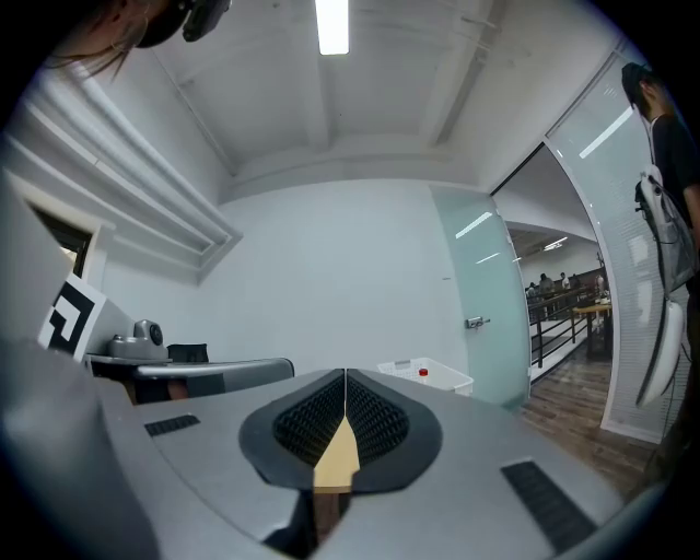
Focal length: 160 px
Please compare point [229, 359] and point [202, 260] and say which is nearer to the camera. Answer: The closer one is point [229, 359].
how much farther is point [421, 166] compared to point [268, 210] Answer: 0.34 m more distance.
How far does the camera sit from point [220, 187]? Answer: 1.53 m or so.
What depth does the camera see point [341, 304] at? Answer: Roughly 1.29 m.
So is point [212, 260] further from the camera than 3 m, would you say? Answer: no
